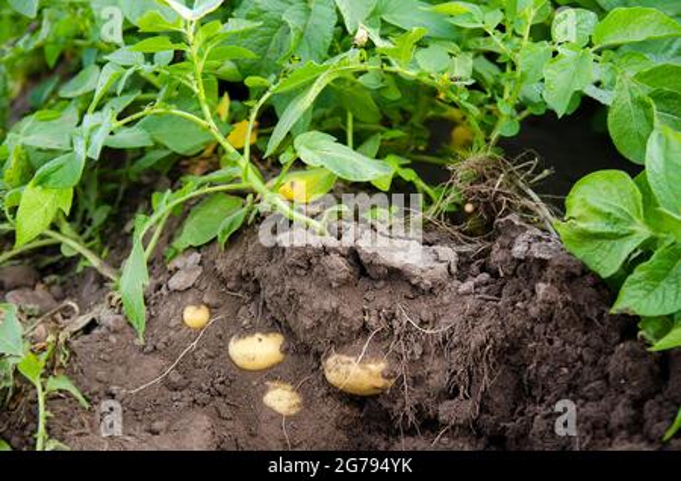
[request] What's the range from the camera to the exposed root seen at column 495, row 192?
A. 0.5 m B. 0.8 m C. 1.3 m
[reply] C
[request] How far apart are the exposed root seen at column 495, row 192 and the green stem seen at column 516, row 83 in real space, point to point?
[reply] 0.1 m
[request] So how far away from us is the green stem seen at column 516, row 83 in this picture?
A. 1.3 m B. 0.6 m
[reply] A
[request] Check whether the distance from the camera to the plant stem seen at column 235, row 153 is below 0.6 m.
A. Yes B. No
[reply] B
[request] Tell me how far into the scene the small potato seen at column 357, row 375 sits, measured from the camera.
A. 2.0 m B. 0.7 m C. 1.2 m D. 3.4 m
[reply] C
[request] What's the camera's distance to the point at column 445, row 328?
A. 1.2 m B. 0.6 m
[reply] A
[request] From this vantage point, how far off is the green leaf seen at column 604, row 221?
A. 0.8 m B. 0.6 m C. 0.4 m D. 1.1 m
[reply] D
